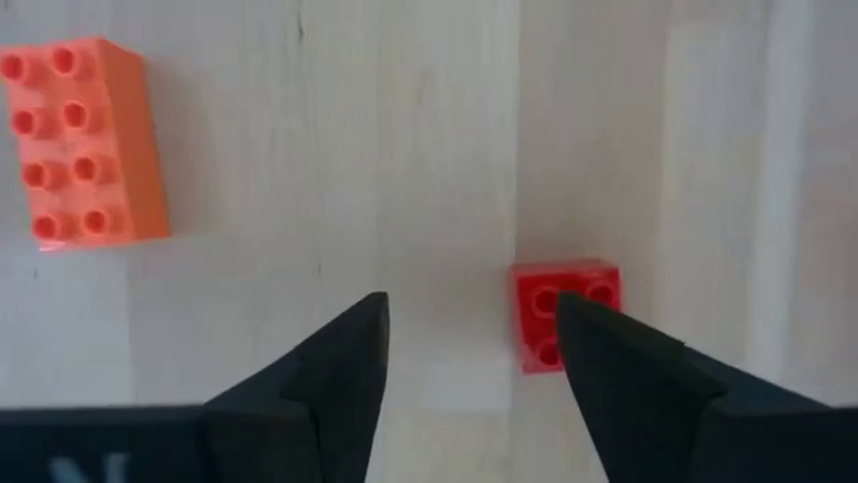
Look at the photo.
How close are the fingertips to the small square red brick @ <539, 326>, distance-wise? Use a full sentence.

The small square red brick @ <539, 326> is located 30 millimetres from the end effector's fingertips.

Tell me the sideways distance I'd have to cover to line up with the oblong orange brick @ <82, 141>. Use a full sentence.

The lateral offset of the oblong orange brick @ <82, 141> from the gripper fingertips is 118 millimetres left.

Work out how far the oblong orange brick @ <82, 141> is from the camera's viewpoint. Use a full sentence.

The distance from the camera to the oblong orange brick @ <82, 141> is 135 millimetres.

